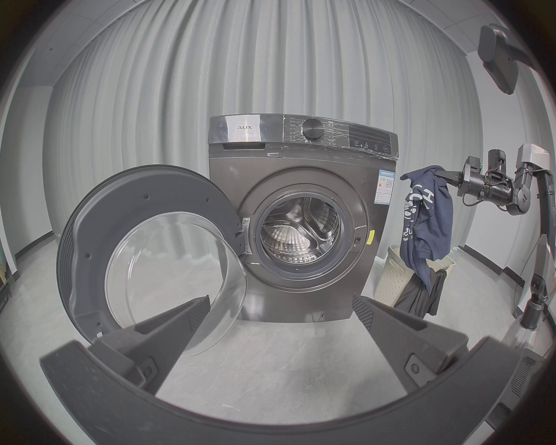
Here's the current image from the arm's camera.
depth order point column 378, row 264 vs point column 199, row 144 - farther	Point column 378, row 264
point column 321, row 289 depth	21.7 inches
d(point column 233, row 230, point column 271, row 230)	16.1 inches
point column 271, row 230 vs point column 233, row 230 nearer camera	Point column 233, row 230
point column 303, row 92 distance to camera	28.2 inches
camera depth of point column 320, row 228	31.3 inches
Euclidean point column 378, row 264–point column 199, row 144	63.4 inches
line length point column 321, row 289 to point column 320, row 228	13.4 inches
